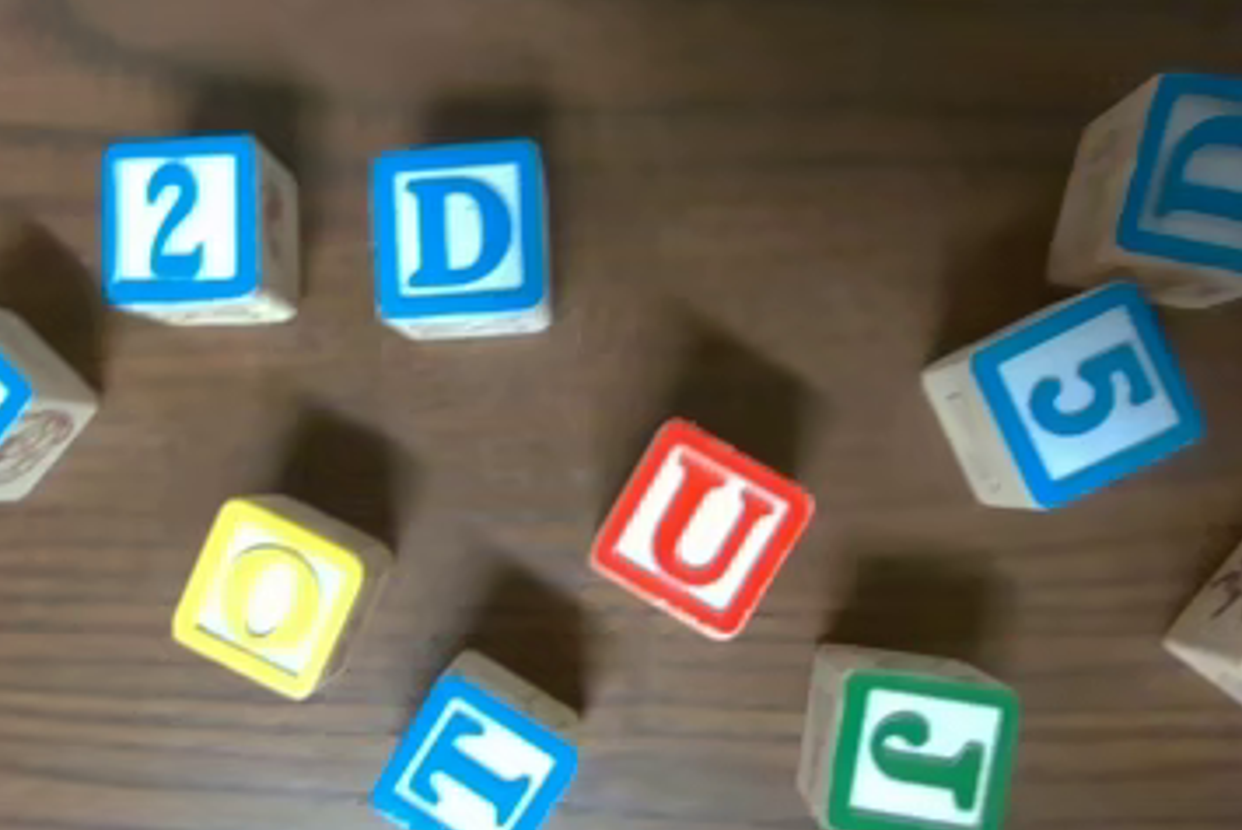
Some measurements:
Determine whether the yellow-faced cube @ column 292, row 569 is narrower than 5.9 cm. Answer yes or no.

yes

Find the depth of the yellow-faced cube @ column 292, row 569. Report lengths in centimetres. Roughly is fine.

about 21 cm

